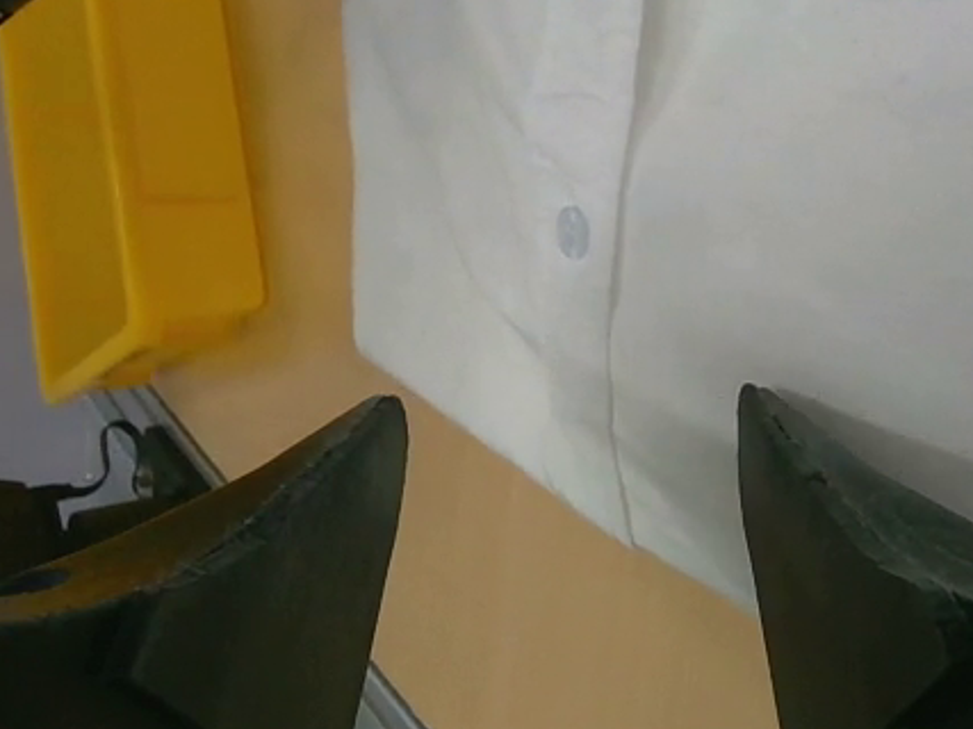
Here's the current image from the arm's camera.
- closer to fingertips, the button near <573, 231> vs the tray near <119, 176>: The button
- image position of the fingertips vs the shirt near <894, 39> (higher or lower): Lower
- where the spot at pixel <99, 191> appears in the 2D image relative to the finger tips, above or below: Above
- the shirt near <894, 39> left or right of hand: Right
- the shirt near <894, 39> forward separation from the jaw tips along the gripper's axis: 52 millimeters
